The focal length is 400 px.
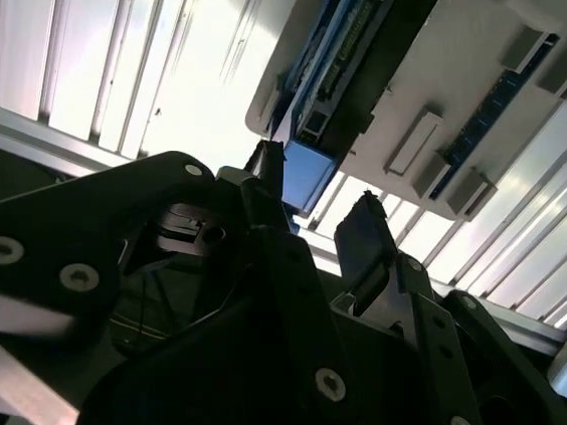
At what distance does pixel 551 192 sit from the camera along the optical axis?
346 millimetres

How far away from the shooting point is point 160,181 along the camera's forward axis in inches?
3.76

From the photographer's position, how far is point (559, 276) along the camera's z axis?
15.50 inches

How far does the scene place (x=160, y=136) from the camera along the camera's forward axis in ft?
1.065

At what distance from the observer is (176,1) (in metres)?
0.273

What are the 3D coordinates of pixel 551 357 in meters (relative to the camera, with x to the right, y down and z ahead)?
(0.310, 0.168, 0.451)

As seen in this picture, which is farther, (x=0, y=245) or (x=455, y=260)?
(x=455, y=260)

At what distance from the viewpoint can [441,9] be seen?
0.265m

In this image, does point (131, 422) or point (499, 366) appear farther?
point (499, 366)

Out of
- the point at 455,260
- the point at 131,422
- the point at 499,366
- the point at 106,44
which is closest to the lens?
the point at 131,422

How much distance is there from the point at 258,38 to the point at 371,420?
0.271m

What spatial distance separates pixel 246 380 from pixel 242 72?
0.267m

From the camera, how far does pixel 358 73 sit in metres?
0.146

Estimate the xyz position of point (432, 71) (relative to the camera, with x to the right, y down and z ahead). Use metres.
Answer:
(0.108, -0.102, 0.286)

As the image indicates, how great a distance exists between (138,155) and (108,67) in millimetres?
72

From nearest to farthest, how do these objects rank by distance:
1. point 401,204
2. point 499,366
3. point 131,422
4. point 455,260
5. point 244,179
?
point 131,422
point 499,366
point 244,179
point 401,204
point 455,260

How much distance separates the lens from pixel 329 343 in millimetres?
70

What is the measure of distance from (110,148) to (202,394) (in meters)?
0.309

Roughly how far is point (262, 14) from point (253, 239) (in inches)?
9.20

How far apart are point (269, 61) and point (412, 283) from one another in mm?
224

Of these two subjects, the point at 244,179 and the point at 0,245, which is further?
the point at 244,179

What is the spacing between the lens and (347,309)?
11.9 cm

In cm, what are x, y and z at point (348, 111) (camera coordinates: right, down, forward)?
(2.5, -3.9, 15.3)
